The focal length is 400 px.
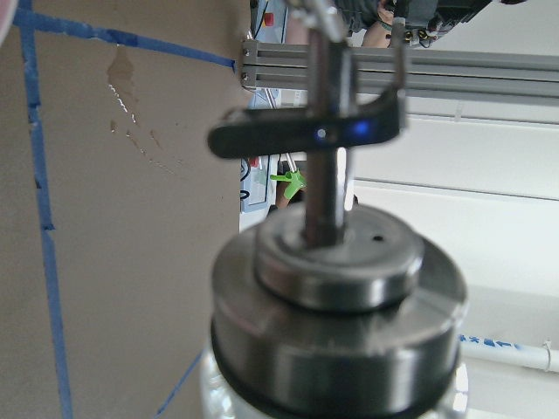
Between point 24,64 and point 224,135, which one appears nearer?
point 224,135

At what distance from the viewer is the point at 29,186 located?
252 mm

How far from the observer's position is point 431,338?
120 millimetres

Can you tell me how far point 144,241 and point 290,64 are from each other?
325mm

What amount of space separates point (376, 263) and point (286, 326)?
3.4 cm

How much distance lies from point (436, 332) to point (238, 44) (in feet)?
1.733

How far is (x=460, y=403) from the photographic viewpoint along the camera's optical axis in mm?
144

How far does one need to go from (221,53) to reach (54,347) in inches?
15.20

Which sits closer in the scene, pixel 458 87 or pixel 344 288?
pixel 344 288

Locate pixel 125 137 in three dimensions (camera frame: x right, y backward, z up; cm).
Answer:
(-13.2, -34.3, 6.0)

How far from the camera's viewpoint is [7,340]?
24.9cm

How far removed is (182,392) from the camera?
530 mm

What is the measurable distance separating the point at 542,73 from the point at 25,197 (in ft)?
1.817

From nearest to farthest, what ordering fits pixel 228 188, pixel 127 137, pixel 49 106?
pixel 49 106
pixel 127 137
pixel 228 188

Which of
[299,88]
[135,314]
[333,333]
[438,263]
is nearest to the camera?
[333,333]

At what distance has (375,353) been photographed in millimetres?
114

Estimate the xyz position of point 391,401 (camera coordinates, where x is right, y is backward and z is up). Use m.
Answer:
(0.033, -0.118, -0.057)

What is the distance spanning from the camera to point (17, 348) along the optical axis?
257 mm

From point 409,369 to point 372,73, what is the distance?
0.491 meters

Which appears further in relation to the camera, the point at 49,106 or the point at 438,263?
the point at 49,106

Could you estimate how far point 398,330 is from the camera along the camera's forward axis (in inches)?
4.72

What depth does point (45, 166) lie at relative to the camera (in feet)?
0.858

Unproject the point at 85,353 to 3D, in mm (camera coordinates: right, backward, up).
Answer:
(-157, -325, -117)
